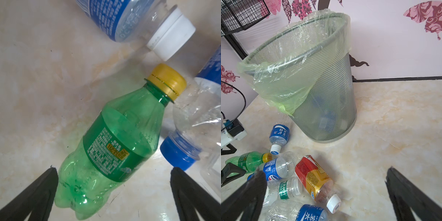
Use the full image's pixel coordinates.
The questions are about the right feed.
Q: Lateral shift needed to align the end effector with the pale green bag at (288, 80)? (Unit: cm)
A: 6.2cm left, approximately.
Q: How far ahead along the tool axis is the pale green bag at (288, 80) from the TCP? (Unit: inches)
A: The pale green bag at (288, 80) is 5.8in ahead.
